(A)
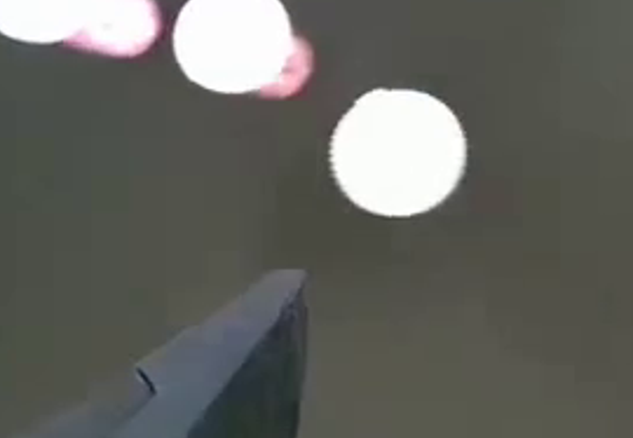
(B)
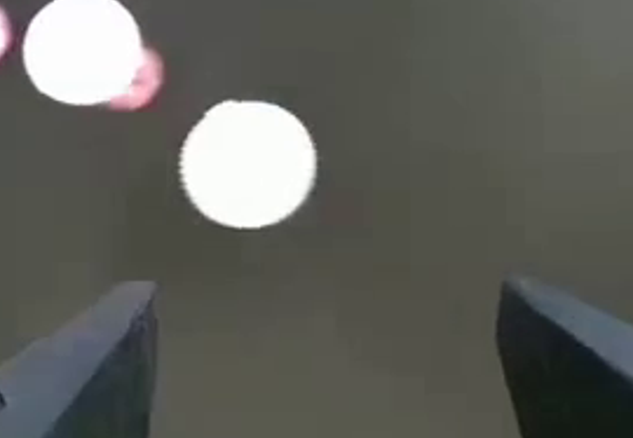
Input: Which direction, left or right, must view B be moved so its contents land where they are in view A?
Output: right
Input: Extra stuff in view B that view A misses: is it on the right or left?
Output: right
